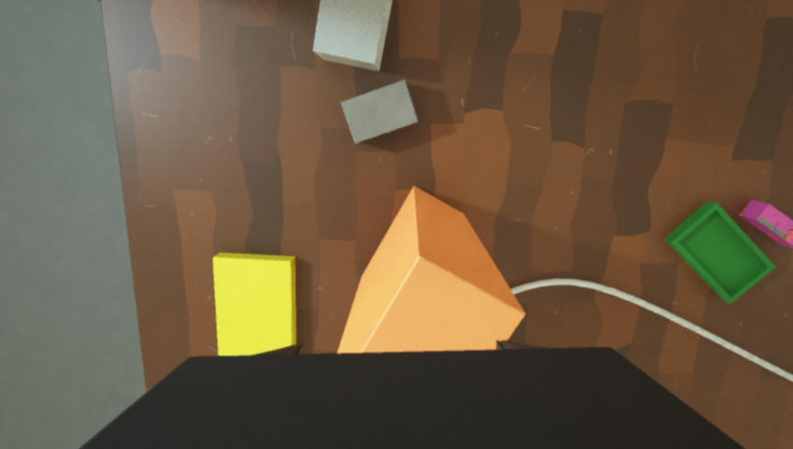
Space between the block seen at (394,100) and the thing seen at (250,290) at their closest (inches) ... 6
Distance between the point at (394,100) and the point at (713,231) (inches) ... 14
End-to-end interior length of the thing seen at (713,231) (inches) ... 3
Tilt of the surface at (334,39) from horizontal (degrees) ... 0
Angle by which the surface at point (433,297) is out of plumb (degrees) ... 90
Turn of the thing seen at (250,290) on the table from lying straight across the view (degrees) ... 87
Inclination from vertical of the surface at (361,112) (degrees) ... 90
